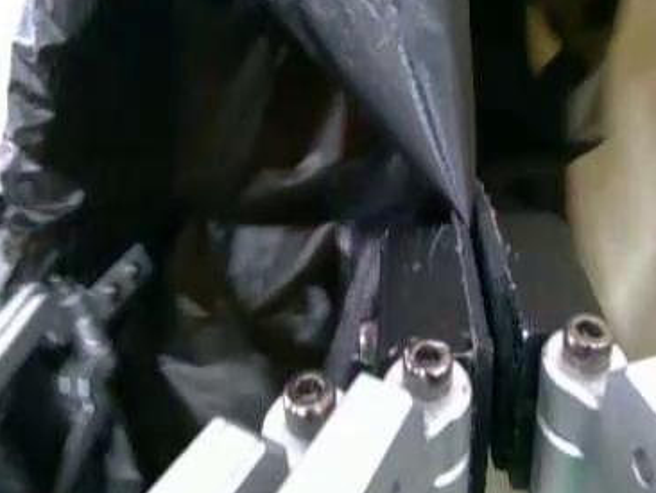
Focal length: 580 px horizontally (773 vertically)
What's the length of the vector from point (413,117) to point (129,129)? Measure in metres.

~0.133 meters.

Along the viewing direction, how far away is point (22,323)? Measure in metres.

~0.180 meters.

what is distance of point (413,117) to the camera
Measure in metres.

~0.118 meters.

